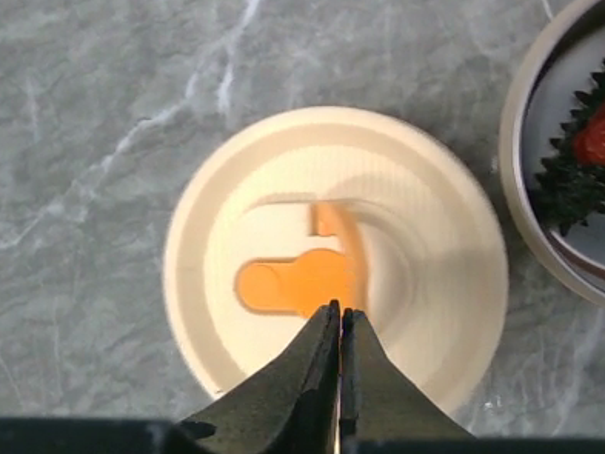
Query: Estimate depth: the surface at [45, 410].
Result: 313 millimetres from the camera.
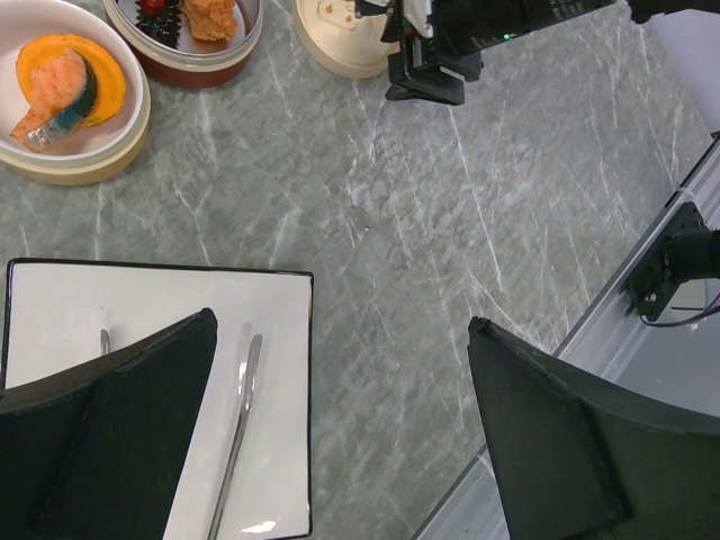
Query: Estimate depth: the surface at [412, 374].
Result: 434 millimetres from the camera.
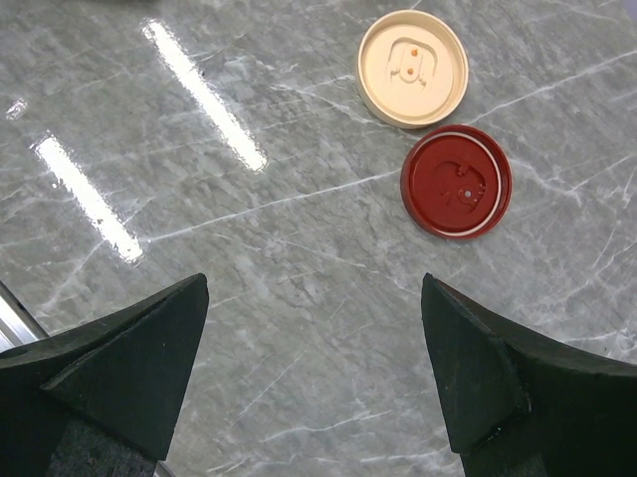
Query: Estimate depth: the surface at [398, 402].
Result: 402 millimetres from the camera.
